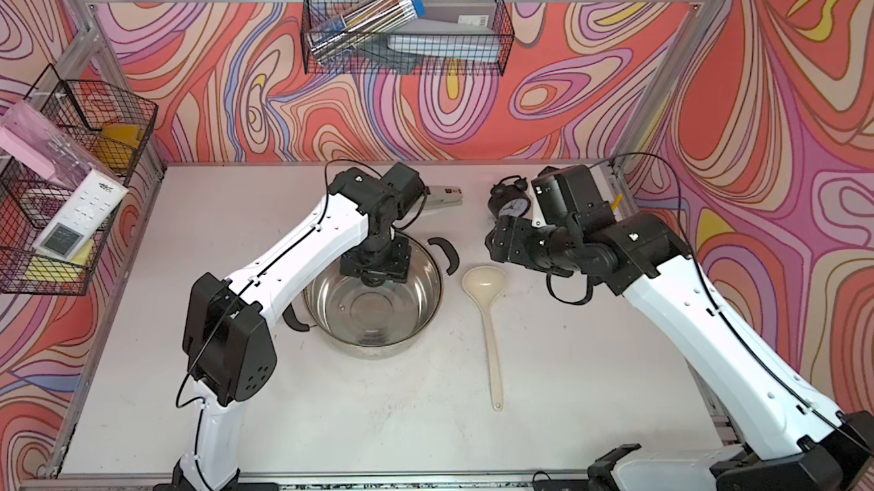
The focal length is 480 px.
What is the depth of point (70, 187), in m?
0.70
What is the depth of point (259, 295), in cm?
50.6
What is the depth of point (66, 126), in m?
0.77
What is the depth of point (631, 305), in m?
0.50
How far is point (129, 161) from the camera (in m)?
0.81
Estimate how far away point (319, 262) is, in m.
0.56
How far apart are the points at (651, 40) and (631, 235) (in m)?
0.72
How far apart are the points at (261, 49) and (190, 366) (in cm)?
71.1
